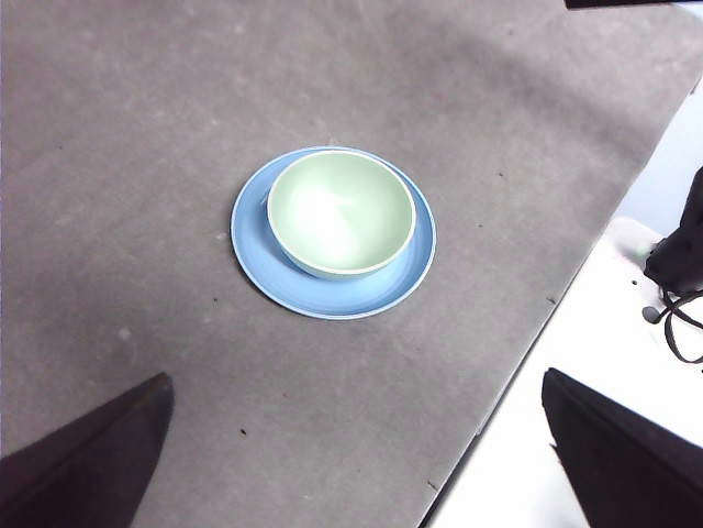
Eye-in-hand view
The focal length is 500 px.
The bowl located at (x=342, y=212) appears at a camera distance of 51.3 centimeters.
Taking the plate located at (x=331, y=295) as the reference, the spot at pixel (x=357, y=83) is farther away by 15.7 centimeters.
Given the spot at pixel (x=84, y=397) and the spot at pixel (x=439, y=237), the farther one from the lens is the spot at pixel (x=439, y=237).
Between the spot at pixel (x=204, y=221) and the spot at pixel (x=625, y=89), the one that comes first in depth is the spot at pixel (x=204, y=221).
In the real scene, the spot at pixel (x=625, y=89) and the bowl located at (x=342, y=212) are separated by 45.4 centimeters, point to point.
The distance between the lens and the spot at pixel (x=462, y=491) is 40.9 centimeters.
